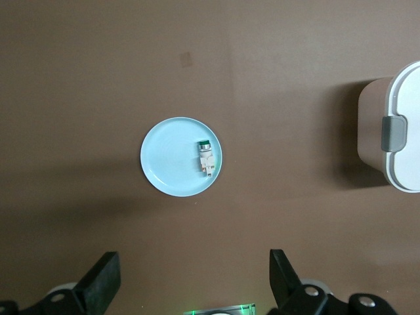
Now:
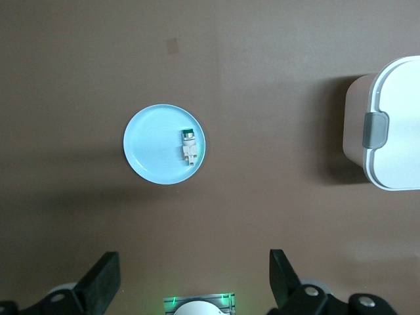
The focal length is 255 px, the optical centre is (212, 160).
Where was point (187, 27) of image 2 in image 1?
[200, 41]
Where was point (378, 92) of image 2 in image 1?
[395, 96]
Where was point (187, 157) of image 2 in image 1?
[204, 168]
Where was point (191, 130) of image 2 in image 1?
[208, 142]
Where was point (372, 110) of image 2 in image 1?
[390, 114]
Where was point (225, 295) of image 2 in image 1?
[245, 306]
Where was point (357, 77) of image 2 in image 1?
[369, 81]
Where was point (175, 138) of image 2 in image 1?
[191, 149]
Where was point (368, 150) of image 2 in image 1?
[387, 153]
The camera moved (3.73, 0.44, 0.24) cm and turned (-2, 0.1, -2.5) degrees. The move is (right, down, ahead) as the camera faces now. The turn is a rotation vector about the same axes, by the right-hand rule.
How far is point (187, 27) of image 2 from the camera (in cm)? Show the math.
Same point in image 1: (200, 41)
Lens distortion: small
With the camera's turn undone = (200, 41) rotated by (2, -0.1, 2.5) degrees = (205, 30)
Shift in x = 205 - 187 = 18 px
Pixels from centre = 205 - 212 = -7 px
Depth = (focal length · move right - pixels from centre · move ahead) / shift = (255 · 3.73 - (-7) · 0.24) / 18 = (951.15 - (-1.68)) / 18 = 952.83 / 18 = 52.9 cm
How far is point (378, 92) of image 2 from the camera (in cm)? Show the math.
Same point in image 1: (395, 96)
Lens distortion: small
With the camera's turn undone = (395, 96) rotated by (2, -0.1, 2.5) degrees = (399, 95)
Shift in x = 399 - 378 = 21 px
Pixels from centre = 399 - 212 = 187 px
Depth = (focal length · move right - pixels from centre · move ahead) / shift = (255 · 3.73 - 187 · 0.24) / 21 = (951.15 - 44.88) / 21 = 906.27 / 21 = 43.2 cm
